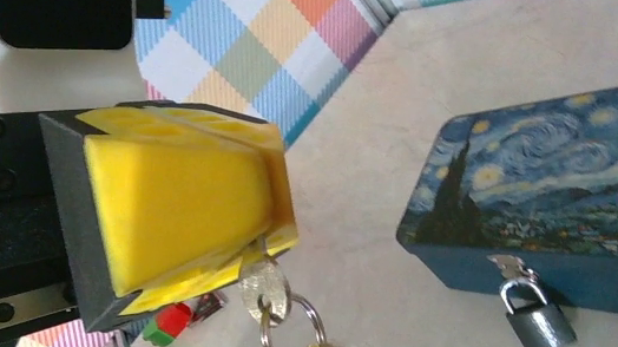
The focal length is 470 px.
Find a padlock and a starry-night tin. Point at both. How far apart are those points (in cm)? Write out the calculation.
Padlock: at (541, 327), depth ≈ 29.5 cm
Starry-night tin: at (544, 182), depth ≈ 29.4 cm
Difference across the image ≈ 9.3 cm
Depth difference = 29.5 − 29.4 = 0.1 cm
Total distance = √(difference across the image² + depth difference²) = √(9.3² + 0.1²) = 9.3 cm
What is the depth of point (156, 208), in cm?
9.2
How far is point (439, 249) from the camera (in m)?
0.327
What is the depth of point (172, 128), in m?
0.107
